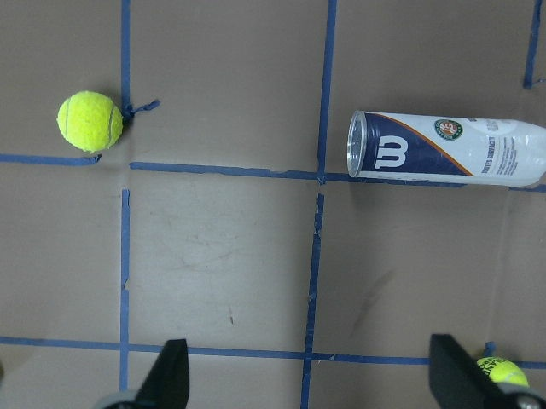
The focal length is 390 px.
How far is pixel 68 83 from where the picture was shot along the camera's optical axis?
469 millimetres

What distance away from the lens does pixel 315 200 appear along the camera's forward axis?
1.623 ft

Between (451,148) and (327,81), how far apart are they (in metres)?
0.16

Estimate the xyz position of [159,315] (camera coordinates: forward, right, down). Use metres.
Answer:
(0.513, -0.153, 0.146)

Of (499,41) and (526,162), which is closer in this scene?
(526,162)

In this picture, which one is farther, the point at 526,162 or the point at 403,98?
the point at 403,98

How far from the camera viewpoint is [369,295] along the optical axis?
514mm

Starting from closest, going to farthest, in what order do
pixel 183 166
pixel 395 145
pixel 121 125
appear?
pixel 395 145, pixel 121 125, pixel 183 166

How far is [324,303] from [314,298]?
0.050 feet

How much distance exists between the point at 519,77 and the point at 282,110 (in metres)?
0.29

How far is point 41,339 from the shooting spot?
515 mm

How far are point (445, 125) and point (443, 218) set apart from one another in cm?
13.4

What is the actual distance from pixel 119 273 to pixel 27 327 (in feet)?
0.47

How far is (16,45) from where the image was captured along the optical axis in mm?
461

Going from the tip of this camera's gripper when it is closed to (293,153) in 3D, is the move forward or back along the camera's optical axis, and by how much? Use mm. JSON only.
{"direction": "forward", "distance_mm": 325}

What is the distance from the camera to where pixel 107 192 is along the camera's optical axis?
0.49 m

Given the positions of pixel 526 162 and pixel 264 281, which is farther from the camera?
pixel 264 281

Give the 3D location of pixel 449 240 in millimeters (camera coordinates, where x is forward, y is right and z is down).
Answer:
(505, 221, 47)

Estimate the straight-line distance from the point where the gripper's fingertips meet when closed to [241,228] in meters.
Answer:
0.34

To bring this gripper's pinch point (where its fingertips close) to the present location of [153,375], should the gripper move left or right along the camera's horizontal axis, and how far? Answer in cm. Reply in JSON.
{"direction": "left", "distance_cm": 4.9}

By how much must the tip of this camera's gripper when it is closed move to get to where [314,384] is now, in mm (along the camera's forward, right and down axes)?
(370, 39, 185)

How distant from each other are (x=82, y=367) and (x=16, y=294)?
5.03 inches

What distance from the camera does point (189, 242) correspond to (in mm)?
500

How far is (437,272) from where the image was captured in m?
0.51

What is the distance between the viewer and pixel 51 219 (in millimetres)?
492

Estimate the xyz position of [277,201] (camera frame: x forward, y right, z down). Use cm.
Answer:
(49.4, 0.1, -0.3)

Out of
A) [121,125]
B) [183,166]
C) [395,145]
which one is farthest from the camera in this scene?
[183,166]
